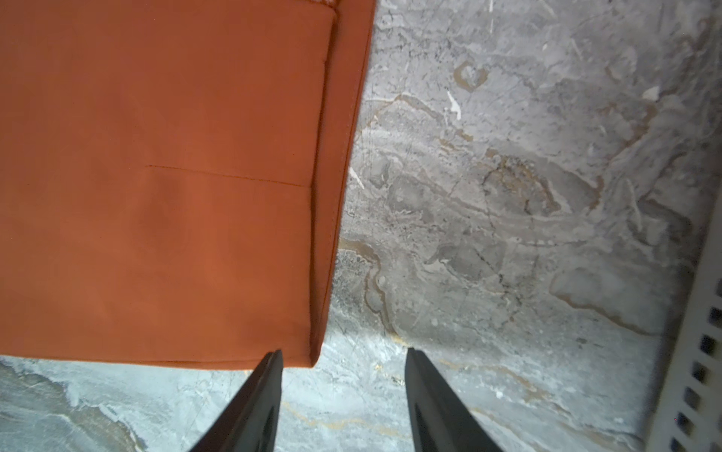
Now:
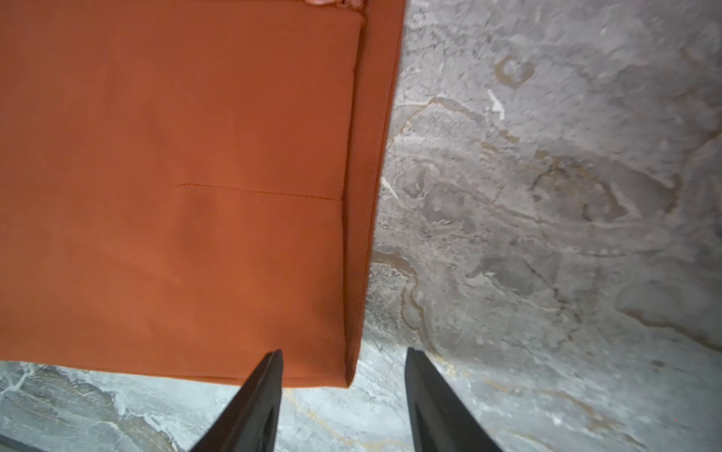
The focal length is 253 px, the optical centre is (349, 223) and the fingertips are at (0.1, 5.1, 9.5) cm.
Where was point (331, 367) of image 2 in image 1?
[296, 349]
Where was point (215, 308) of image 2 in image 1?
[180, 292]
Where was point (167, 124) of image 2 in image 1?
[133, 102]
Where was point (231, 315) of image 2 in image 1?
[197, 299]
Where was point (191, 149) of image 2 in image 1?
[158, 129]
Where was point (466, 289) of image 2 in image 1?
[424, 274]
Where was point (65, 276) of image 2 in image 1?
[13, 257]
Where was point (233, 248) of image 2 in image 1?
[200, 231]
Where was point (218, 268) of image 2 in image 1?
[184, 251]
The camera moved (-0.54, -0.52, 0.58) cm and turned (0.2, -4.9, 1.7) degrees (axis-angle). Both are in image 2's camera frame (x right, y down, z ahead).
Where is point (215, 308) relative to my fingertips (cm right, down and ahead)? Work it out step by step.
Same point in image 1: (180, 292)
Lens distortion: small
With the camera's turn undone = (180, 292) rotated by (-0.2, 4.9, -1.7) degrees = (212, 294)
Disparity in y = 294 - 308 = -14 px
Pixels from centre = 294 - 223 = 71 px
Depth = (focal length * move down - pixels from centre * move ahead) / disparity = (253 * (-0.52) - 71 * 0.58) / (-14) = (-131.56 - 41.18) / (-14) = -172.74 / (-14) = 12.3 cm
Right of the camera ~ -6.5 cm
Down from the camera ~ 3.9 cm
Offset = (right, down, depth) - fingertips = (-6.5, 3.9, 12.3) - (0.1, 5.1, 9.5) = (-6.6, -1.2, 2.8) cm
Would closing now pinch that exact spot? no
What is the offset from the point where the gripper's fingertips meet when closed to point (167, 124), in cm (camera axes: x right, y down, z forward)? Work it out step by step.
Same point in image 1: (133, 102)
Lens distortion: small
With the camera's turn undone = (133, 102) rotated by (-0.2, 4.9, -1.7) degrees = (165, 117)
Disparity in y = 117 - 124 = -7 px, too small to triangulate
Estimated depth ~ 12.2 cm
Right of the camera ~ -8.8 cm
Down from the camera ~ -4.4 cm
Offset = (right, down, depth) - fingertips = (-8.8, -4.4, 12.2) - (0.1, 5.1, 9.5) = (-8.9, -9.5, 2.7) cm
Would closing now pinch that exact spot? no
